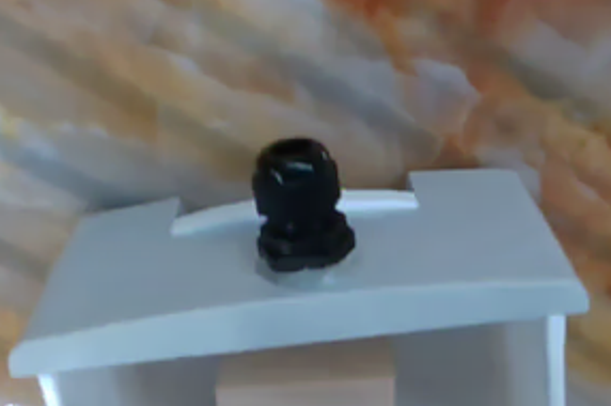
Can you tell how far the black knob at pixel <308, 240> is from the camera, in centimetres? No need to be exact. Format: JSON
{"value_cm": 28}
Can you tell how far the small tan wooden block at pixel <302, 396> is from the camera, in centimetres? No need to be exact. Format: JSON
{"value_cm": 32}
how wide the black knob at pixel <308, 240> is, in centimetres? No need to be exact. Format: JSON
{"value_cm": 2}
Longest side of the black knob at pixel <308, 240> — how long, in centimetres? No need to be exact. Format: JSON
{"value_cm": 4}
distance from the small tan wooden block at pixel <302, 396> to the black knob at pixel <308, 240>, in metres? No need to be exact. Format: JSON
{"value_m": 0.06}
